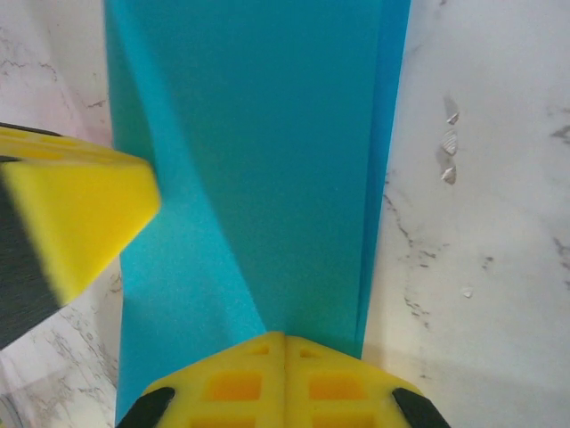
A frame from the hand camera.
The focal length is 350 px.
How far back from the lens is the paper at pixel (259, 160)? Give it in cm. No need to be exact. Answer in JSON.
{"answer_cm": 9}
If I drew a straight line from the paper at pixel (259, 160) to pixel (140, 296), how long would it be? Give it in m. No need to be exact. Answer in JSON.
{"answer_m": 0.08}
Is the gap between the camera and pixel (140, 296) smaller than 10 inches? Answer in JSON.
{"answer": true}
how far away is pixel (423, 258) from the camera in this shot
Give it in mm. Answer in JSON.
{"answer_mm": 69}
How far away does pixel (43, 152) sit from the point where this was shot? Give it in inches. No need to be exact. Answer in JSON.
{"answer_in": 3}
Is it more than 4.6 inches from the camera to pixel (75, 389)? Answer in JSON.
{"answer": true}
